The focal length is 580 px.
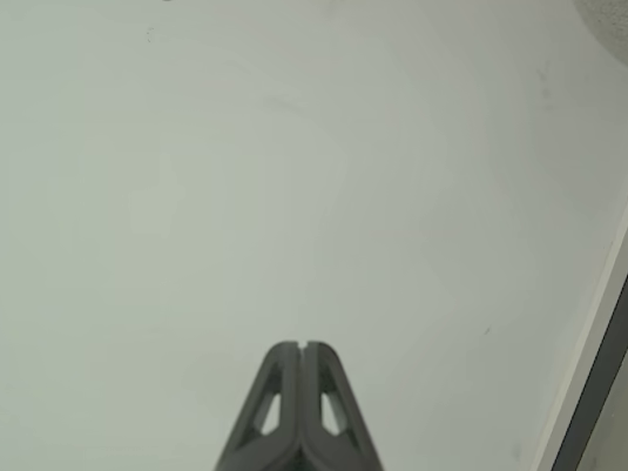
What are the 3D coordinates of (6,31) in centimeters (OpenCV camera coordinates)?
(-29.4, -19.3, 57.1)

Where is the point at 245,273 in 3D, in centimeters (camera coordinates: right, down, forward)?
(-8.1, 4.5, 67.5)

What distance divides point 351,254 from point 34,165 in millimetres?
356

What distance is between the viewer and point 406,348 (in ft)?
2.385

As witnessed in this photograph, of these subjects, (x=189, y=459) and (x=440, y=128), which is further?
(x=189, y=459)

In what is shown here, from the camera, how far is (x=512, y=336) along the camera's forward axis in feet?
2.401

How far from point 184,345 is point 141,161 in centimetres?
23.1

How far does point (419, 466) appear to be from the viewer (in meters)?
0.798

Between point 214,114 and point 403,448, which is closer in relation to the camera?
point 214,114

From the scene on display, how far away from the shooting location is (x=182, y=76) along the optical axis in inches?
23.51

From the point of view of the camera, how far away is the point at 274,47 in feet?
1.949

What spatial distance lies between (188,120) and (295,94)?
0.370ft

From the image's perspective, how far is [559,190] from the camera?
66.7cm

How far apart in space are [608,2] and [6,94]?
1.757ft

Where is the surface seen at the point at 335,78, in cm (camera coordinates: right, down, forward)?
(2.0, -15.6, 60.8)

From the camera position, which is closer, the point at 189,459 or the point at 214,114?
the point at 214,114

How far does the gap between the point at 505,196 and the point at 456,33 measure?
0.184 m

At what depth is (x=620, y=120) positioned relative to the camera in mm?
644

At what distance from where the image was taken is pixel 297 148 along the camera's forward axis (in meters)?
0.630

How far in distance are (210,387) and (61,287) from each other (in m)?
0.220

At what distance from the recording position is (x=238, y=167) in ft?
2.072
